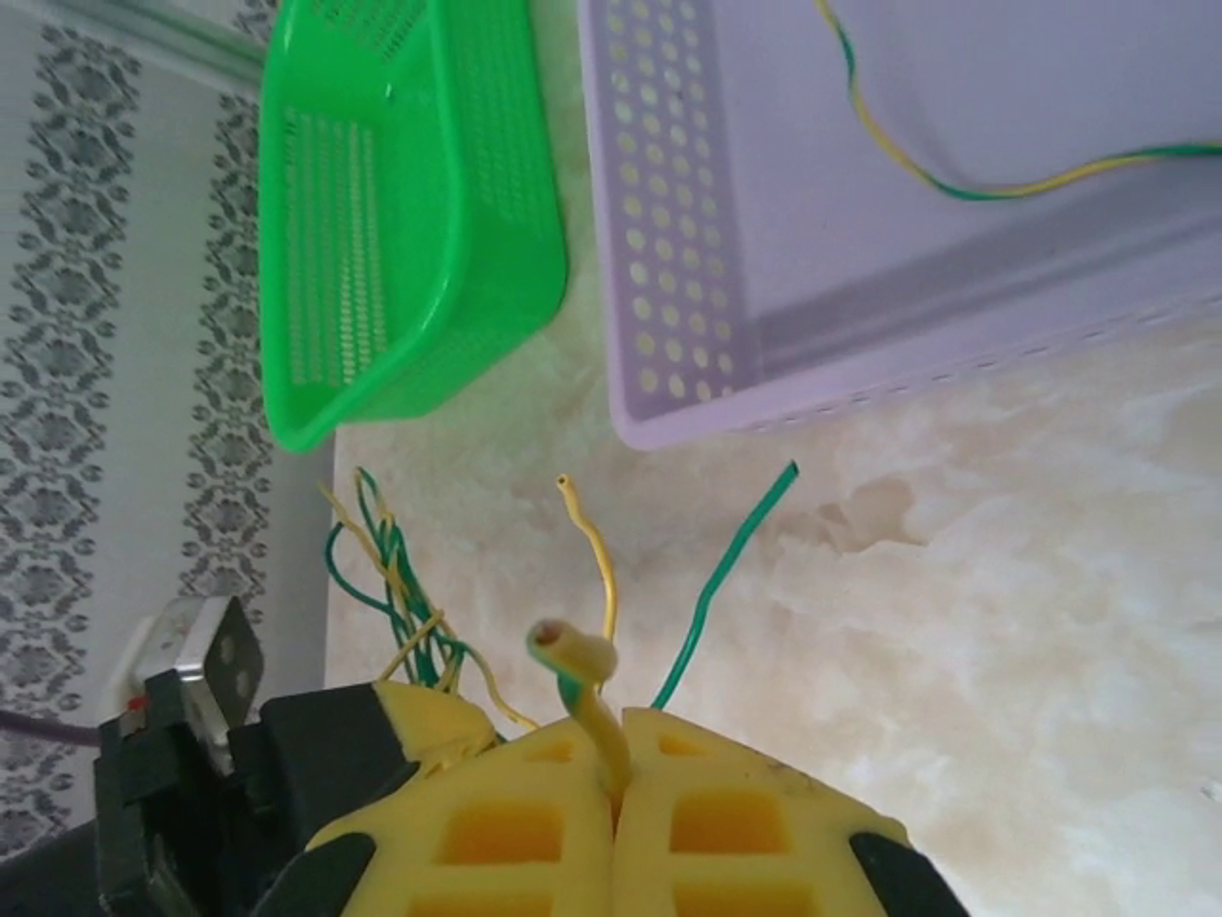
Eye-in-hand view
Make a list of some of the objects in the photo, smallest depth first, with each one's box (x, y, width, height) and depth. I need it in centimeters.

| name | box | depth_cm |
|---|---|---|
| green wire | [651, 462, 147, 247] | 31.5 |
| purple plastic basket | [580, 0, 642, 449] | 33.0 |
| green plastic basket | [260, 0, 307, 451] | 58.5 |

